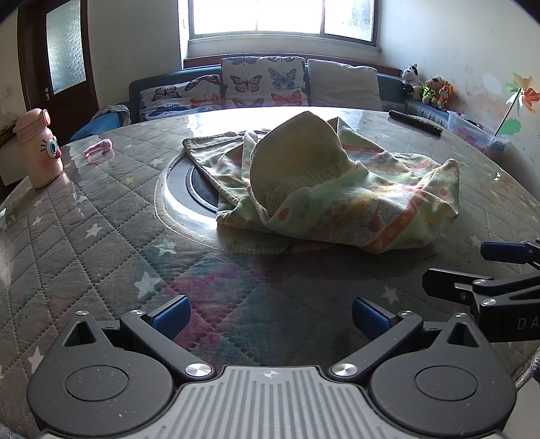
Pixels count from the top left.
Looking at this photo, is the table at column 84, row 216 or pixel column 132, row 97 farther from where the picture was taken? It may not be in the frame, in which case answer unknown.
Answer: pixel column 132, row 97
For this image, is the dark round inset at column 199, row 189 less than 50 centimetres away from the camera? Reply YES or NO. It may not be in the frame, in which case answer unknown.
Answer: YES
At which pixel can you see the garment, and how far away, in centimetres? It may not be in the frame, in which case answer unknown.
Answer: column 324, row 189, 19.6 centimetres
